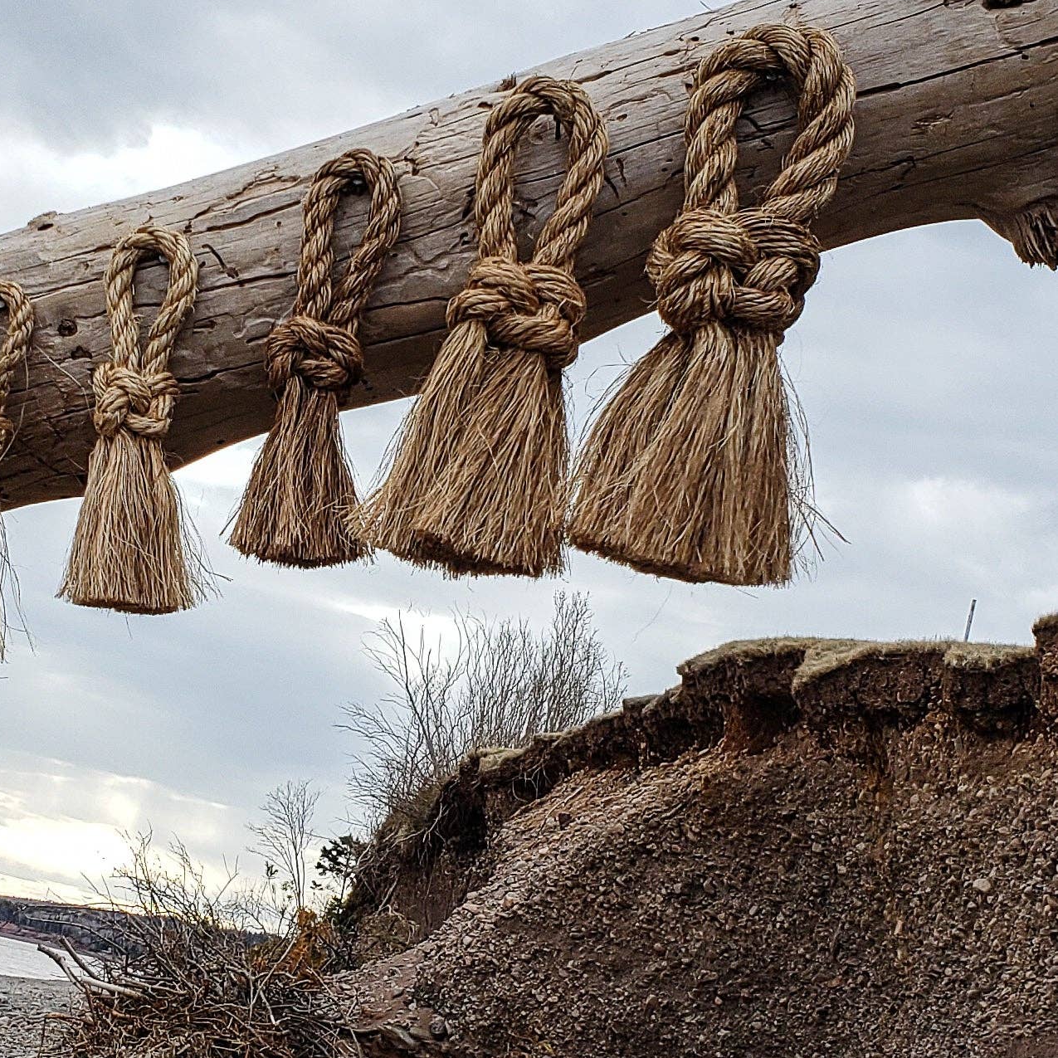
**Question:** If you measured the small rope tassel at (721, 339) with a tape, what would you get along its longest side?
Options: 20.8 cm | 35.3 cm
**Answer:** 20.8 cm

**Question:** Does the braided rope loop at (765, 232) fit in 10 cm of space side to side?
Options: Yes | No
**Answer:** Yes

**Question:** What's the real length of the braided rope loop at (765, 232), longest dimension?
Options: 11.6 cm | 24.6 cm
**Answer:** 11.6 cm

